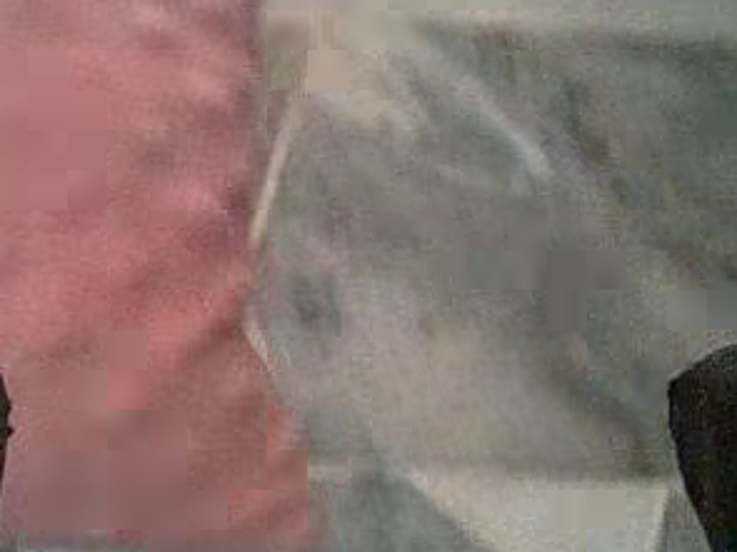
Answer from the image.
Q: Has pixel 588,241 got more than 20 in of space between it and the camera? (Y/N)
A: Y.
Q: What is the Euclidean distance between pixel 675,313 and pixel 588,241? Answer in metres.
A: Approx. 0.068 m.
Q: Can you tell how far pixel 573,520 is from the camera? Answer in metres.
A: Approx. 0.567 m.
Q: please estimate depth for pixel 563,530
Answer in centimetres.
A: Approx. 56.3 cm.
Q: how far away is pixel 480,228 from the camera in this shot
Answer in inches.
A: Approx. 25.3 in.
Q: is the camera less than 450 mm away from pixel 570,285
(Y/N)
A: N.
